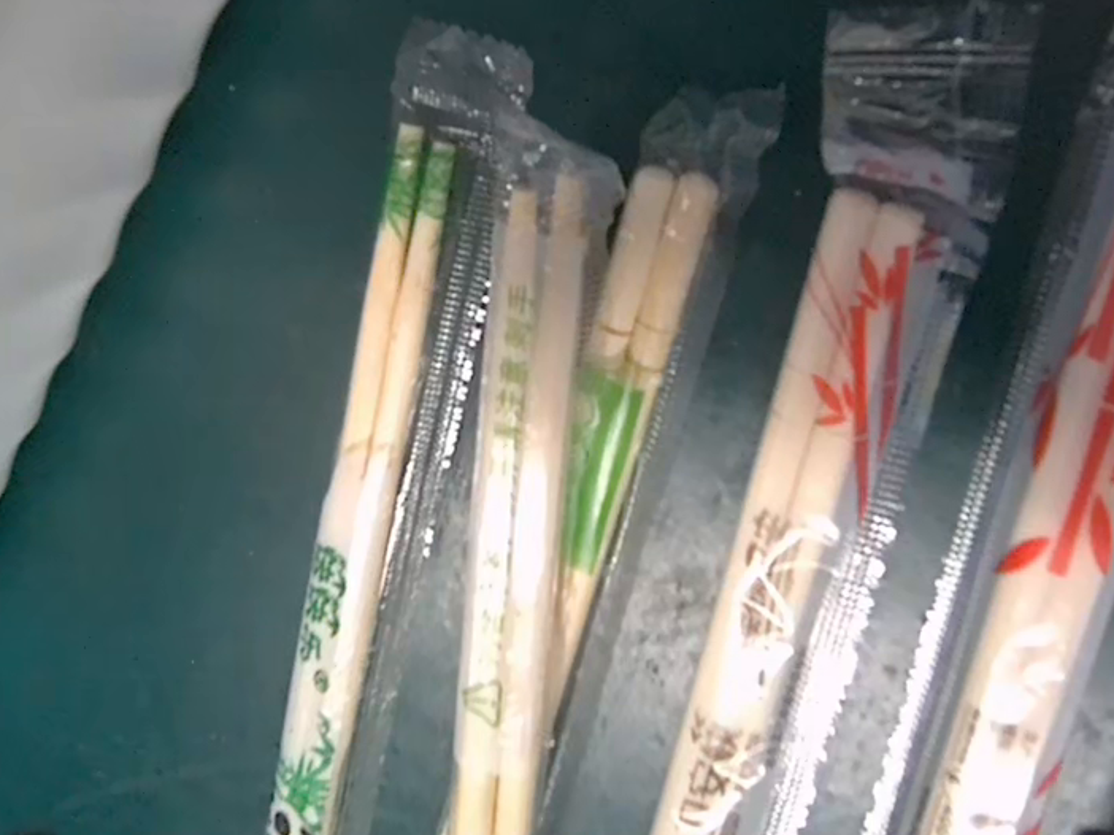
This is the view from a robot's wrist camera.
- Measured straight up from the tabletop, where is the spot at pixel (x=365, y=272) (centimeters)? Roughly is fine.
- 0 centimetres
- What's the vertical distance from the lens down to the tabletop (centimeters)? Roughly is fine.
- 14 centimetres
